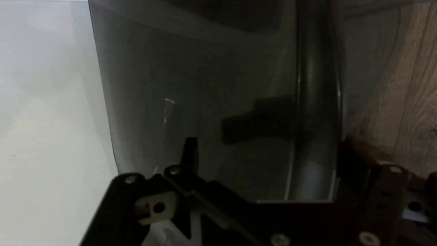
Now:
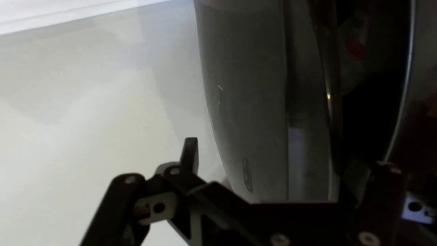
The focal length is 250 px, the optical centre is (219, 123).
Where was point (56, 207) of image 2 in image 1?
out of view
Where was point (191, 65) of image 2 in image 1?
[92, 82]
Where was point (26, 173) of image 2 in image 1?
out of view
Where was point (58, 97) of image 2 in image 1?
out of view
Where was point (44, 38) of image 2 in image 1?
out of view
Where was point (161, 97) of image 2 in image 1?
[44, 118]
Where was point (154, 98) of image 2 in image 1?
[33, 117]
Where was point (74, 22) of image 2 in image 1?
out of view
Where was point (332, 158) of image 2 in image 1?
moved
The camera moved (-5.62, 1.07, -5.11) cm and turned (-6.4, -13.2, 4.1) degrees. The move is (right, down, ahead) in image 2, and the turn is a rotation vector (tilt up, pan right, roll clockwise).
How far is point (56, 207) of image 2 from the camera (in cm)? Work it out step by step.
Same point in image 1: out of view, so can't triangulate
Depth: about 39.0 cm
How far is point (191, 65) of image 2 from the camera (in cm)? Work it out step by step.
Same point in image 1: (92, 82)
Lens distortion: small
Without the rotation = (92, 82) rotated by (6.4, 13.2, -4.1) degrees = (153, 64)
Shift in x = 153 - 191 = -38 px
Pixels from centre = 153 - 219 = -66 px
Depth = (focal length * move right - pixels from centre * move ahead) / shift = (250 * (-5.62) - (-66) * (-5.11)) / (-38) = (-1405 - 337.26) / (-38) = -1742.26 / (-38) = 45.8 cm
